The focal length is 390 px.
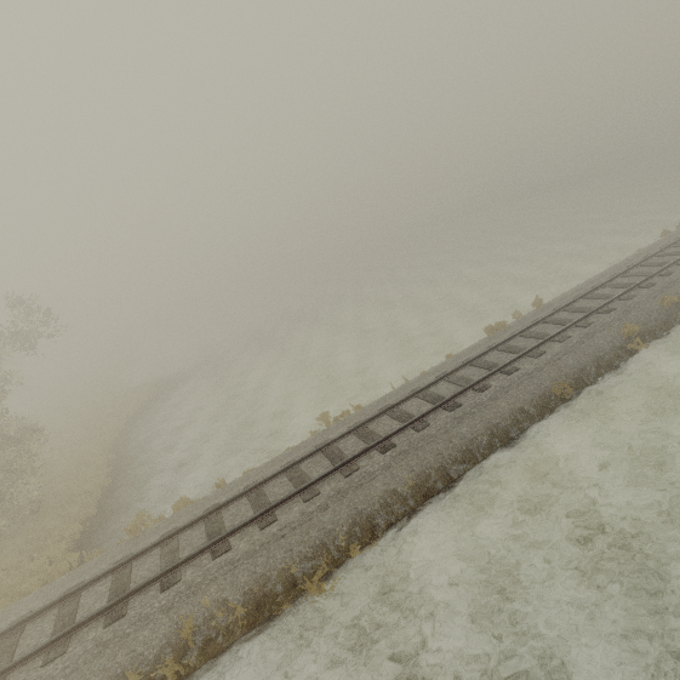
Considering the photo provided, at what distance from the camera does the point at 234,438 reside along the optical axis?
19226mm

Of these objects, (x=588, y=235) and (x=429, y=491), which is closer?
(x=429, y=491)

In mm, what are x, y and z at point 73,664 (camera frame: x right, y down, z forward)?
(-6158, 7514, 8634)

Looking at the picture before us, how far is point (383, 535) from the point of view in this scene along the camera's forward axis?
10020 mm

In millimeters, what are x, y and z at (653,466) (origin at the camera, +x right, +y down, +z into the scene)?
(8097, 3274, 9861)

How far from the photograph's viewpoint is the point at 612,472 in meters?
10.1

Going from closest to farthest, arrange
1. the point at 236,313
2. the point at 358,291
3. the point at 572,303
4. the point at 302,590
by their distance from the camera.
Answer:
the point at 302,590, the point at 572,303, the point at 358,291, the point at 236,313

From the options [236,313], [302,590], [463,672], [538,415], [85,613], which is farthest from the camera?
[236,313]

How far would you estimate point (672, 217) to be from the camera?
29.7 m

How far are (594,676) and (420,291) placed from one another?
1213 inches

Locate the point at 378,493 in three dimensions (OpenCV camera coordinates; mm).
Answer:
(1085, 4342, 10698)

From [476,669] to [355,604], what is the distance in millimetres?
2905

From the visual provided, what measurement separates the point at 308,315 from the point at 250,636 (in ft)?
109

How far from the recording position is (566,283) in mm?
24711

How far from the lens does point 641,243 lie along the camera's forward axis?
2701 cm

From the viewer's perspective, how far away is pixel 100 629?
9.24 metres

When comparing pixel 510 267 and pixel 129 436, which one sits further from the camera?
pixel 510 267

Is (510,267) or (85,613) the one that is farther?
(510,267)

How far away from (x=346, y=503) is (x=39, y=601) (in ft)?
31.4
